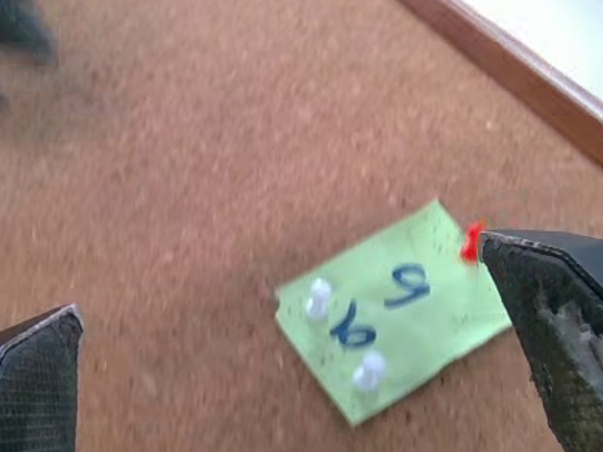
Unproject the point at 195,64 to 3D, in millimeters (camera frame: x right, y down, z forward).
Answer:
(-47, -72, 270)

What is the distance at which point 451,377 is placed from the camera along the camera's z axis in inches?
7.96

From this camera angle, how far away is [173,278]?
0.677 ft

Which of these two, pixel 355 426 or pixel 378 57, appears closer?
pixel 355 426

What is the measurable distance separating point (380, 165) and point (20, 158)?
0.142 meters

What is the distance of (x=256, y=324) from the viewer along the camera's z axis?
202 millimetres

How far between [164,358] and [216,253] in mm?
43

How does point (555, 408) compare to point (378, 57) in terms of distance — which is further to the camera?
point (378, 57)

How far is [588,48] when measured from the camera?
34.0 cm

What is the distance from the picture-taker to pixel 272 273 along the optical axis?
21.4 cm

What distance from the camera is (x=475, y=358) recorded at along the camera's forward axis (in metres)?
0.208

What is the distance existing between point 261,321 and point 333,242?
0.042 m

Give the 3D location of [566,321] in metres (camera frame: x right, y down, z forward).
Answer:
(0.034, 0.013, 0.083)

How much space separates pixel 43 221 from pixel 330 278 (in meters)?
0.106

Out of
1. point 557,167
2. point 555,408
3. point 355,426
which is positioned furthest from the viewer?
point 557,167

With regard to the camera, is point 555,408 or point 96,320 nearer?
point 555,408

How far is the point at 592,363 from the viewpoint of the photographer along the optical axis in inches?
3.05

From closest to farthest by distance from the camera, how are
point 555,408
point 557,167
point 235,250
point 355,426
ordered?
1. point 555,408
2. point 355,426
3. point 235,250
4. point 557,167

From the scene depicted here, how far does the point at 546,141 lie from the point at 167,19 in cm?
17.7

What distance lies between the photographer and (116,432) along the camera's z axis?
0.572ft

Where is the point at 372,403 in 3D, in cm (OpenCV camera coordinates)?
(2.2, 5.6, 19.1)

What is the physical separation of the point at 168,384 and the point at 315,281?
0.062m

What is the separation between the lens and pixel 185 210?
224 millimetres
